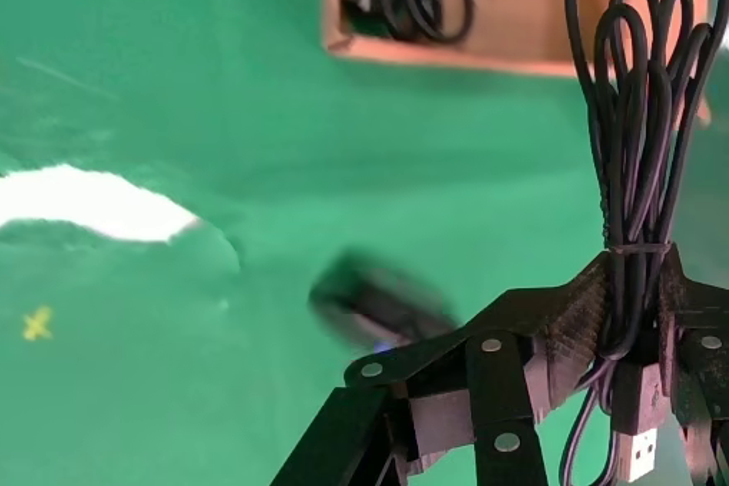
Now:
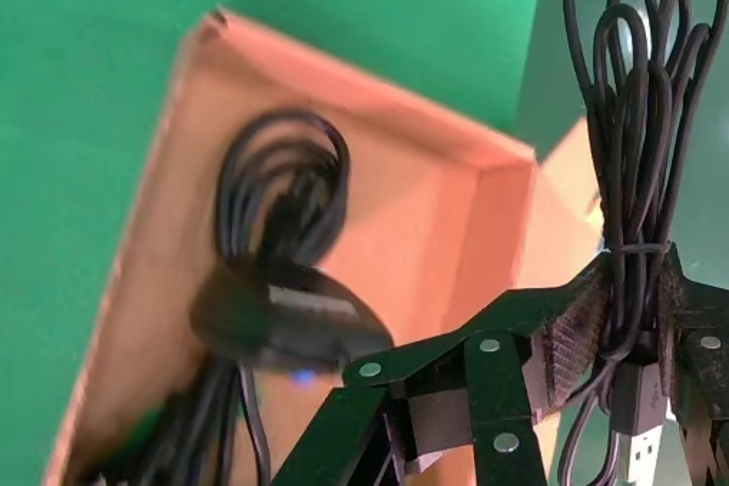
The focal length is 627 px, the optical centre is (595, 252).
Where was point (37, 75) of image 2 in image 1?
out of view
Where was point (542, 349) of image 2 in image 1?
on the gripper
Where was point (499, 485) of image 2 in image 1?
on the gripper
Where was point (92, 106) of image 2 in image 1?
out of view
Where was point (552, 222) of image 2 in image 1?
out of view
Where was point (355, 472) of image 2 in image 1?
on the gripper
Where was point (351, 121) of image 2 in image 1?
out of view
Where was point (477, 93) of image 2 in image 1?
out of view
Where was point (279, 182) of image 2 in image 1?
out of view
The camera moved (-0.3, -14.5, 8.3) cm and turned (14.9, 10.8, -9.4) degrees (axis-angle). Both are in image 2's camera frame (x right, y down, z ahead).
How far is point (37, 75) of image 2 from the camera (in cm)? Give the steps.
Same point in image 1: out of view, so can't triangulate
Depth by eye ~ 23.2 cm
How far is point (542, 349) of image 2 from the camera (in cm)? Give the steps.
Same point in image 1: it moves with the camera, so can't triangulate
Depth by eye ~ 11.9 cm
